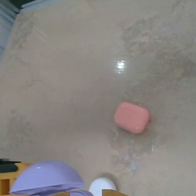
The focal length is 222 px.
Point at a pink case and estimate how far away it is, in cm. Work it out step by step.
Position in the image: (131, 117)
Edge pixels: (115, 111), (147, 124)
Size in pixels = sqrt((147 - 115)^2 + (124 - 111)^2) = 35 px
Actual size: about 5.9 cm
Distance = focal length * actual size / size in pixels = 222 * 5.9 / 35 = 37.4 cm
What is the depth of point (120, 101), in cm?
41.4
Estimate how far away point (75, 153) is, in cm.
44.1
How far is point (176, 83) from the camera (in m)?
0.361
